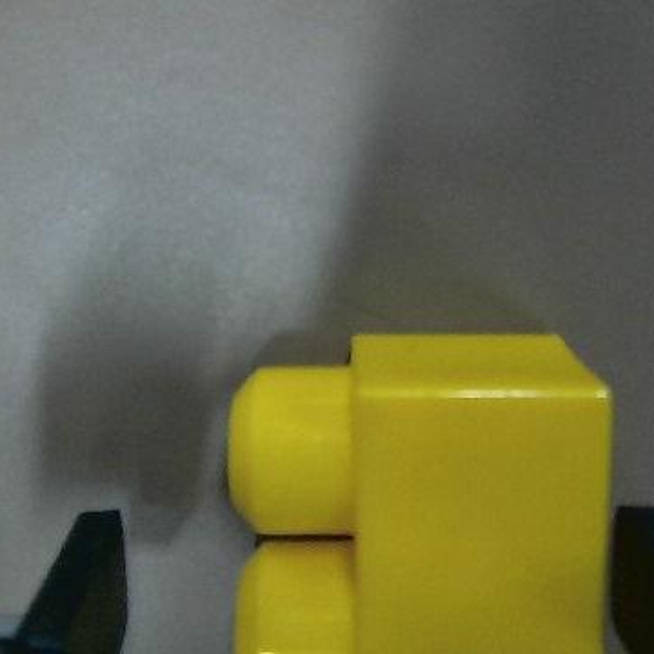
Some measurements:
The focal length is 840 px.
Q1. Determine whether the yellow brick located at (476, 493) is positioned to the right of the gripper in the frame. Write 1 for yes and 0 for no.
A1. 1

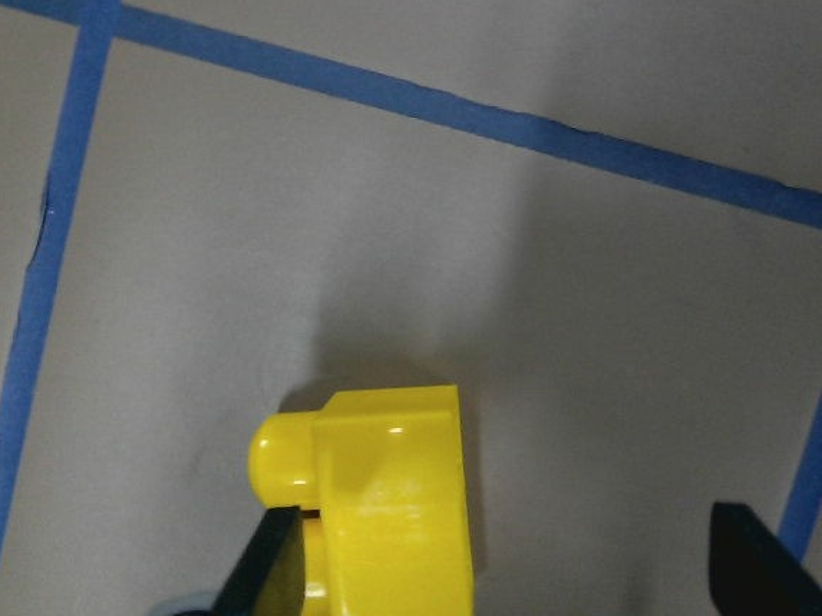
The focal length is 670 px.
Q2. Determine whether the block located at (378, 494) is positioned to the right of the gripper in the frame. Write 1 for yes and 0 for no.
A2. 0

